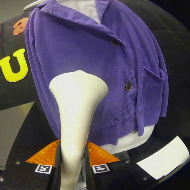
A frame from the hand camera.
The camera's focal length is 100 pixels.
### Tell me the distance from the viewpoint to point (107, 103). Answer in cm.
about 25.8 cm

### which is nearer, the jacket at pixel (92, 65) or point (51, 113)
the jacket at pixel (92, 65)

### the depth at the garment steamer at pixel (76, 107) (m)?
about 0.124 m

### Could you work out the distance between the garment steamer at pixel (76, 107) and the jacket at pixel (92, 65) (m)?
about 0.143 m

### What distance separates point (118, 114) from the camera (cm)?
about 26.0 cm

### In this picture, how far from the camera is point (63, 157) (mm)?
about 96 mm

